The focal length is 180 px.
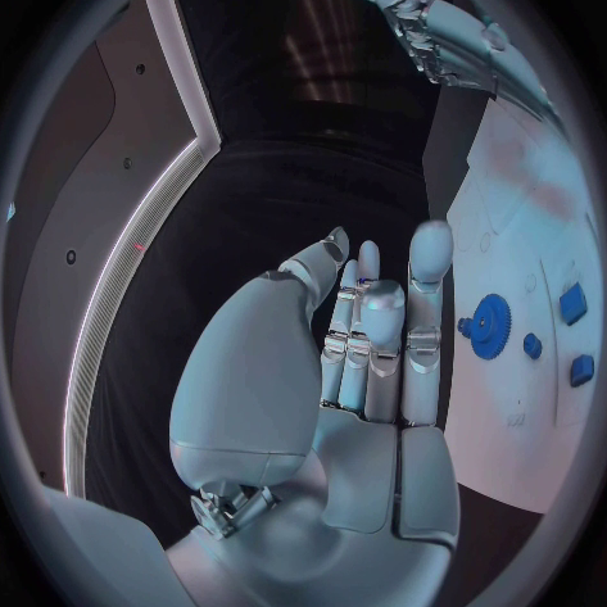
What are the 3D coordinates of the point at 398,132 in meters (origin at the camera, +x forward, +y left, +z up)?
(0.817, -0.605, 0.876)

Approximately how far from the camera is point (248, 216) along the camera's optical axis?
0.885 meters

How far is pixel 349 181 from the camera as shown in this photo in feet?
2.894

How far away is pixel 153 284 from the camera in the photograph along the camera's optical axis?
840 mm

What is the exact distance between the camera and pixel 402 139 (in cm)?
83.9

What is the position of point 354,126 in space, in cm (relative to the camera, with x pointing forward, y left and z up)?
(89.6, -33.5, 93.0)

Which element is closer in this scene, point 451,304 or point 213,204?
point 451,304

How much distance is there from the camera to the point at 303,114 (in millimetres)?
931

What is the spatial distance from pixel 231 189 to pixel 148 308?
30.86 inches

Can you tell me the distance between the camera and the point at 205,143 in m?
1.063

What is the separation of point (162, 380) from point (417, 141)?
6.062 ft

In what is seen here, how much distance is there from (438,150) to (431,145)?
0.097 metres

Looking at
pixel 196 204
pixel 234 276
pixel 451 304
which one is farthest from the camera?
pixel 196 204

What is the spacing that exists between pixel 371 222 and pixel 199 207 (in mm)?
1055

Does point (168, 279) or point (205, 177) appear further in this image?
point (205, 177)

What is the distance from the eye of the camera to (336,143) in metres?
1.011

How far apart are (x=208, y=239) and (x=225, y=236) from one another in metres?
0.113

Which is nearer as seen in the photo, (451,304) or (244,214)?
(451,304)

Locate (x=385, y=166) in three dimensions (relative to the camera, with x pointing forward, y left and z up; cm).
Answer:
(91.1, -51.9, 69.9)

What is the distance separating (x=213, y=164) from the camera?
111.5 centimetres

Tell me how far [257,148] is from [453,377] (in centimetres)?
147.4

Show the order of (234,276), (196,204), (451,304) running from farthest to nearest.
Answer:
(196,204)
(234,276)
(451,304)

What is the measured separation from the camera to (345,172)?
0.908 metres
